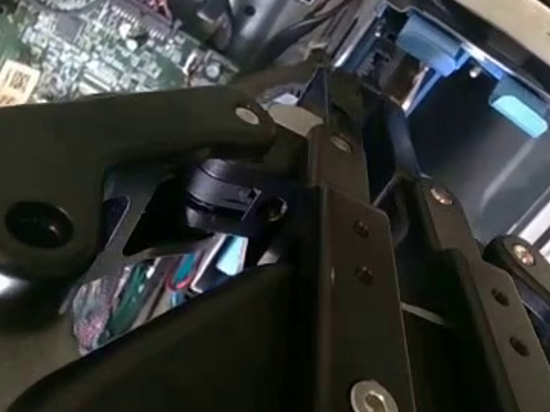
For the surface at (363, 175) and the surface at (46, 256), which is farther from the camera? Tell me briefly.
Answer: I'd go with the surface at (363, 175).
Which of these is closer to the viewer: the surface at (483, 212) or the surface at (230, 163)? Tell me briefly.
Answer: Pretty sure it's the surface at (230, 163).
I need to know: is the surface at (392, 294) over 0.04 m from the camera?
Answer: Yes.
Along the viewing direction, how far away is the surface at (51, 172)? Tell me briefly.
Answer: Roughly 0.078 m from the viewpoint.
